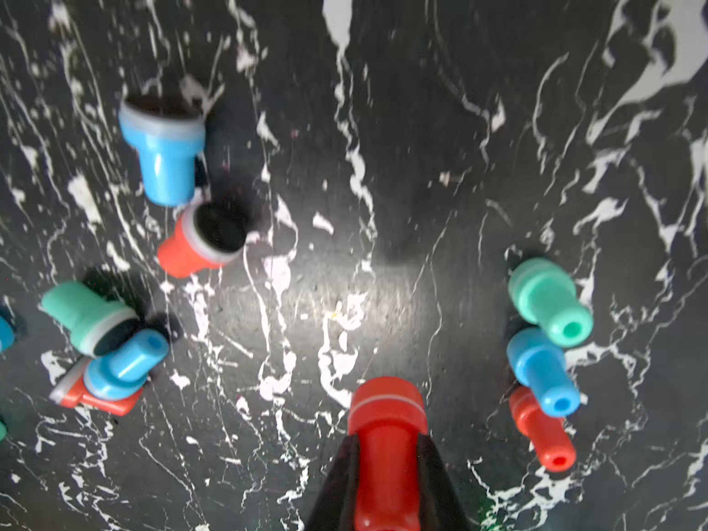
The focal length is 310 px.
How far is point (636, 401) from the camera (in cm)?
18.7
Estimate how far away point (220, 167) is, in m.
0.136
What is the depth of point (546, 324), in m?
0.126
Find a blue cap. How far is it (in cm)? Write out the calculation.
Pixel: (537, 359)
Endpoints: (527, 386), (564, 357)
Apparent size = √((564 - 527)² + (386 - 357)²) = 47 px
Actual size ≈ 2.4 cm
Distance = focal length × actual size / apparent size = 310 × 2.4 / 47 = 15.8 cm
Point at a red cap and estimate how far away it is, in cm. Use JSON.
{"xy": [539, 427], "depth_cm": 16.5}
